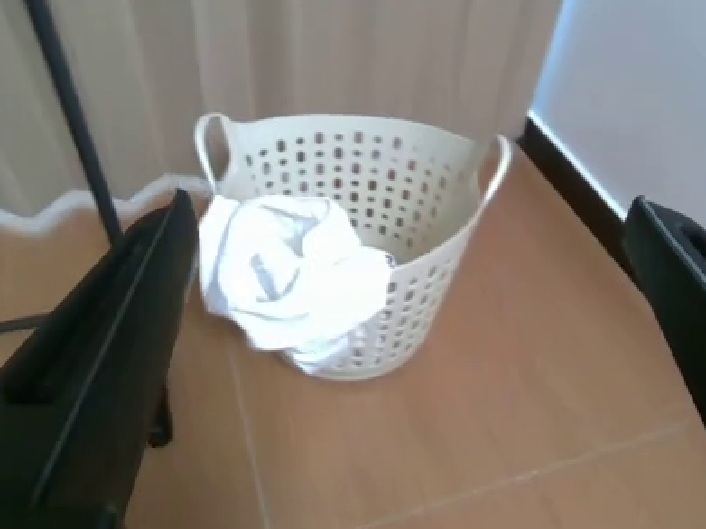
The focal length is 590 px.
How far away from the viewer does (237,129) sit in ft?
3.10

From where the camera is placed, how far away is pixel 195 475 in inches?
35.94

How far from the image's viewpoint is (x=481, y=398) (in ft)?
3.33

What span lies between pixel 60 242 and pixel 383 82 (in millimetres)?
768

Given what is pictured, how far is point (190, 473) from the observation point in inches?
36.02

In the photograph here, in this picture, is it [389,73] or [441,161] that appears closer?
[441,161]

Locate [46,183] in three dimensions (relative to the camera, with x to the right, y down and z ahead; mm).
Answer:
(-637, -170, 1240)

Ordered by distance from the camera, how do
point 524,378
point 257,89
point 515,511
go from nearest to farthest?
point 515,511
point 524,378
point 257,89

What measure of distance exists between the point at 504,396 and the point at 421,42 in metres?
0.75

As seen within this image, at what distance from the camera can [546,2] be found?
1255 millimetres

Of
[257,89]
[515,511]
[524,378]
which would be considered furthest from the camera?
[257,89]

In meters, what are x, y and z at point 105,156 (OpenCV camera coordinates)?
(-0.496, -0.219, 1.196)

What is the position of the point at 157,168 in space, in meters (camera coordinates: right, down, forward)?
(-0.431, -0.213, 1.319)

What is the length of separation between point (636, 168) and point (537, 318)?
366 millimetres

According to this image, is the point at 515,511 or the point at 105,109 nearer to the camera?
the point at 515,511

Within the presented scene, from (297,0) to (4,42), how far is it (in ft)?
1.72

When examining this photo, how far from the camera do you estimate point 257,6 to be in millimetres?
1111

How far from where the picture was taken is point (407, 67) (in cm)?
129.1

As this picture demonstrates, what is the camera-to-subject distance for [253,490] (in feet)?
2.95

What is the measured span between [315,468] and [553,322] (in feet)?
1.75

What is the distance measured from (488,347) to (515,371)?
0.213 ft

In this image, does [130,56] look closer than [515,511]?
No

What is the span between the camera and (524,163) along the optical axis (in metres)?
1.49
